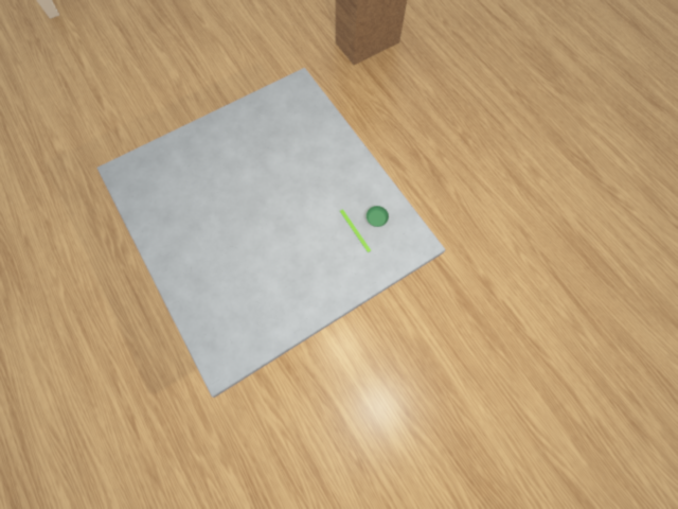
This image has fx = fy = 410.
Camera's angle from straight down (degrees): 20
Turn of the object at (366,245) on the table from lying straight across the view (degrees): 58
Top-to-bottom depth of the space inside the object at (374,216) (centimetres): 1.5
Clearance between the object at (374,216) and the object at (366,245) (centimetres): 3.6
